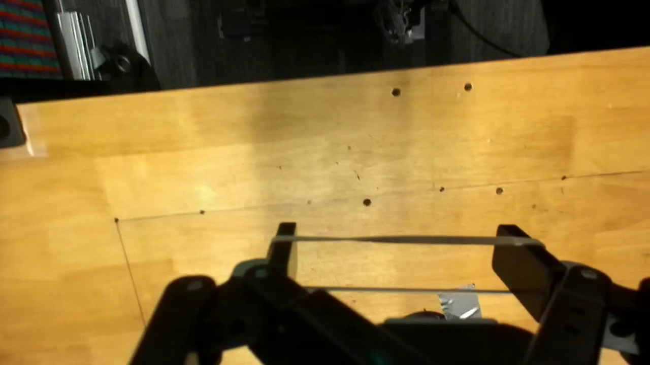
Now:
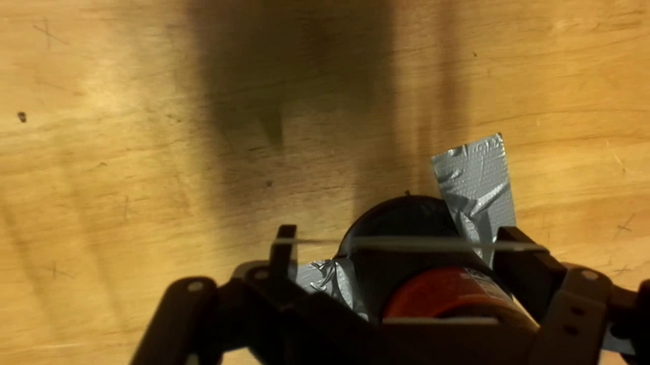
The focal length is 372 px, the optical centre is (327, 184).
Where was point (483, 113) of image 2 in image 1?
[469, 275]
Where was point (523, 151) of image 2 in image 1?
[491, 294]
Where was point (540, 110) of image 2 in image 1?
hidden
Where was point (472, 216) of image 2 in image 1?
hidden
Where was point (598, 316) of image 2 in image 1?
on the gripper
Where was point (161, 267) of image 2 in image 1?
hidden
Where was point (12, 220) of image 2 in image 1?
hidden
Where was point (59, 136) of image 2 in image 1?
hidden
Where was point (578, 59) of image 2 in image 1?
hidden
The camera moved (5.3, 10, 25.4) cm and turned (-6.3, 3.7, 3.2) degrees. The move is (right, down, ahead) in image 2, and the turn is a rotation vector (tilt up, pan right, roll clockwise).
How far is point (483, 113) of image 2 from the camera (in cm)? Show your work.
Same point in image 1: (469, 275)
Lens distortion: small
Corrected for the turn = (469, 275) rotated by (6.3, -3.7, -3.2) degrees = (443, 224)
Parallax in y = 224 - 113 = 111 px
Pixels from centre = 224 - 184 = 40 px
Depth = (focal length × move down - pixels from centre × move ahead) / parallax = (372 × 10 - 40 × 25.4) / 111 = (3720 - 1016) / 111 = 2704 / 111 = 24.4 cm
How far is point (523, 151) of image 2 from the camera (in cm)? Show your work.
Same point in image 1: (491, 294)
Lens distortion: small
Corrected for the turn = (491, 294) rotated by (6.3, -3.7, -3.2) degrees = (464, 240)
Parallax in y = 240 - 151 = 89 px
Pixels from centre = 240 - 184 = 56 px
Depth = (focal length × move down - pixels from centre × move ahead) / parallax = (372 × 10 - 56 × 25.4) / 89 = (3720 - 1422.4) / 89 = 2297.6 / 89 = 25.8 cm
